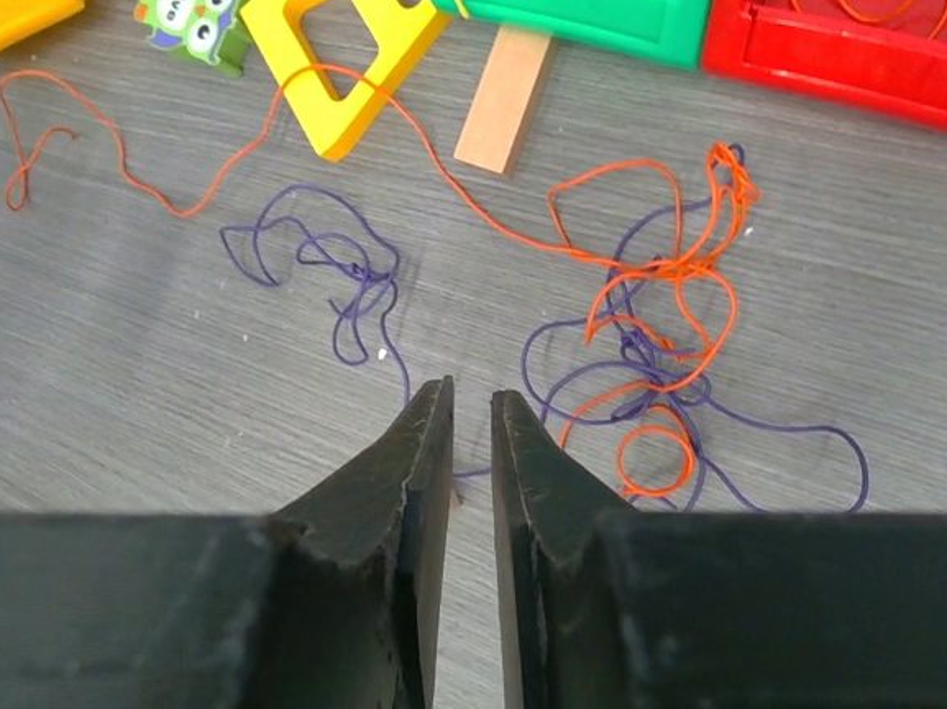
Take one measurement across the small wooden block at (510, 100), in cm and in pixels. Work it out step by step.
Physical span ~ 2.7 cm
Edge pixels: (478, 88), (534, 109)
Span in the image = sqrt((534 - 478)**2 + (109 - 88)**2) = 60 px
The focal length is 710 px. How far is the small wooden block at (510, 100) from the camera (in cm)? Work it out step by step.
Distance from the camera = focal length * physical span / span in the image = 710 * 2.7 / 60 = 32.0 cm
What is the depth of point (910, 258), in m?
0.268
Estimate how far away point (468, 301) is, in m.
0.328
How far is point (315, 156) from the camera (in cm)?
36.1
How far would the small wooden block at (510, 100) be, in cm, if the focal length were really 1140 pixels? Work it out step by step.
Distance from the camera = focal length * physical span / span in the image = 1140 * 2.7 / 60 = 51.3 cm
